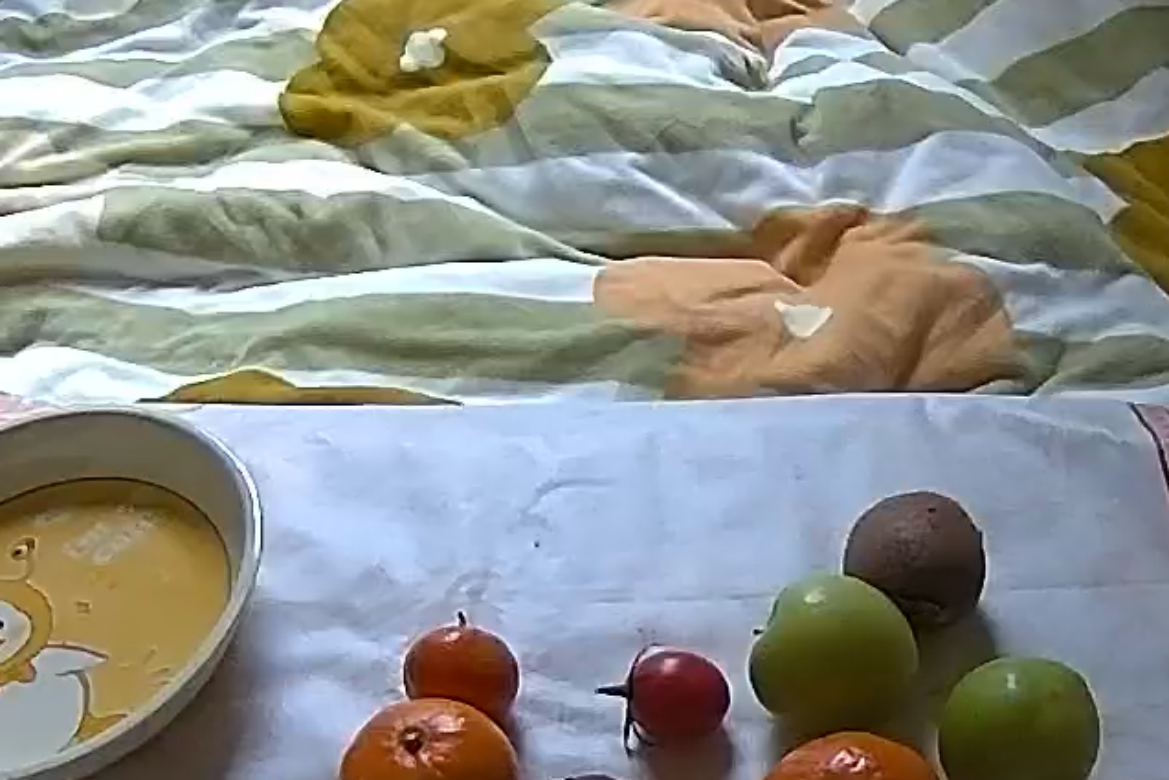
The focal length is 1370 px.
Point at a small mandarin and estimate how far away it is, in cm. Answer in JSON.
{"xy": [461, 667], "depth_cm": 45.4}
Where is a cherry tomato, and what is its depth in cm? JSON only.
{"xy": [681, 694], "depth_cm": 45.9}
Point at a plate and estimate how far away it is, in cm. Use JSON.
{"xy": [204, 483], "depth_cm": 52.7}
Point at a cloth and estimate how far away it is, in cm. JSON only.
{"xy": [571, 529], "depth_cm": 54.2}
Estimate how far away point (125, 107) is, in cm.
113.2
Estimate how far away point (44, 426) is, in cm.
53.6
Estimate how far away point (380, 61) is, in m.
1.144
